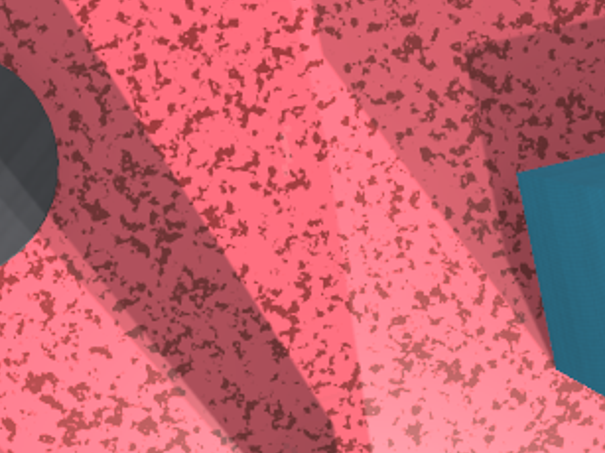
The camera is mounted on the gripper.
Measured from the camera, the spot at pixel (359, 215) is 140 mm away.
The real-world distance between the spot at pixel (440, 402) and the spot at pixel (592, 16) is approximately 47 mm.
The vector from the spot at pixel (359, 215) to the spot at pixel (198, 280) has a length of 20 mm.
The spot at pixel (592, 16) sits 143 mm from the camera.
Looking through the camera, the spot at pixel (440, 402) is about 145 mm away.
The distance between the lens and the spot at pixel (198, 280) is 137 mm.
